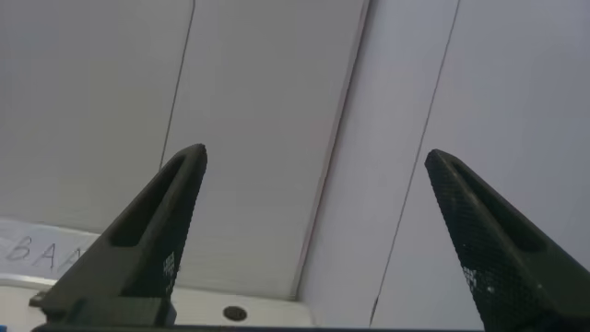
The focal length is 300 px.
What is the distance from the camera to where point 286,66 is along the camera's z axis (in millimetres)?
746

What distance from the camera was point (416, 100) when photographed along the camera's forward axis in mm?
539

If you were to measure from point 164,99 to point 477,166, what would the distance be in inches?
25.53

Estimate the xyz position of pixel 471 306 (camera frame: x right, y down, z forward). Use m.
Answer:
(0.228, 0.175, 0.378)

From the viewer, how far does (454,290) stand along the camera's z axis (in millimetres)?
406

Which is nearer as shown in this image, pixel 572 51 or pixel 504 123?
pixel 572 51

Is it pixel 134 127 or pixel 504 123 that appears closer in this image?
pixel 504 123

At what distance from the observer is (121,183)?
0.71 m

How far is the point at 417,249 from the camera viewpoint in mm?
486

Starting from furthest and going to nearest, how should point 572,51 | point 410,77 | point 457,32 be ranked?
point 410,77 > point 457,32 > point 572,51

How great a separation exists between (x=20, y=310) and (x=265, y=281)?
0.52 metres

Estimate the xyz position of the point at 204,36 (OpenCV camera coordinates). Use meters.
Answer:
(-0.207, -0.310, 0.695)

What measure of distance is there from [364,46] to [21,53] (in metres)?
0.77

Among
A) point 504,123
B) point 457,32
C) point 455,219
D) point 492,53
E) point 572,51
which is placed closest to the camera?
point 455,219

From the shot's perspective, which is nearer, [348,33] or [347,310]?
[347,310]

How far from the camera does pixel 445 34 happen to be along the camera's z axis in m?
0.49

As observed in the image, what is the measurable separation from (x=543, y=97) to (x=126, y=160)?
77.5 centimetres

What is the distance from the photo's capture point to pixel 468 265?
0.313 feet

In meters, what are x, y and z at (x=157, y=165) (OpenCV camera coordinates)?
(-0.328, -0.009, 0.722)

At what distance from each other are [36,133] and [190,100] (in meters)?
0.34

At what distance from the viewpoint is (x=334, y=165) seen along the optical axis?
805 mm

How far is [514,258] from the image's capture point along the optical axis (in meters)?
0.08

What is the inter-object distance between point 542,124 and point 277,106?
1.789 feet
